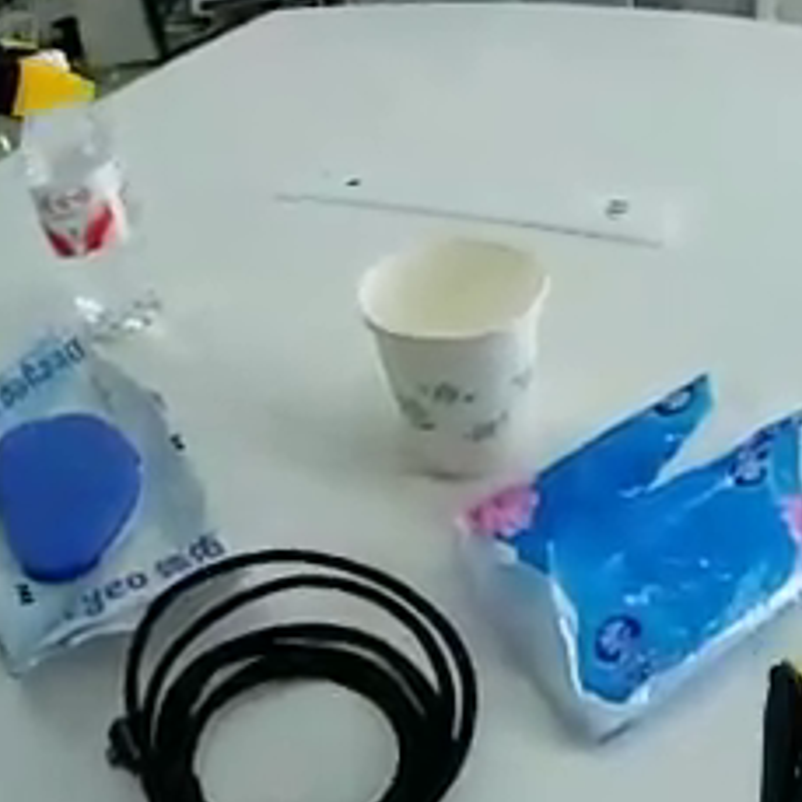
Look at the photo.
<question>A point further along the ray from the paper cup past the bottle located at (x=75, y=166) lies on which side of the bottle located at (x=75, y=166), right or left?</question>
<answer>left</answer>
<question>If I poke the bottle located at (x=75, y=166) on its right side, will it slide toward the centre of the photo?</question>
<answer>no</answer>
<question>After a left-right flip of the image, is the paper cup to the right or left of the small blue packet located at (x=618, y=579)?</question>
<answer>right</answer>
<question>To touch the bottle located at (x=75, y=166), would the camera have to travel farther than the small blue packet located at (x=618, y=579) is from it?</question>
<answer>yes</answer>
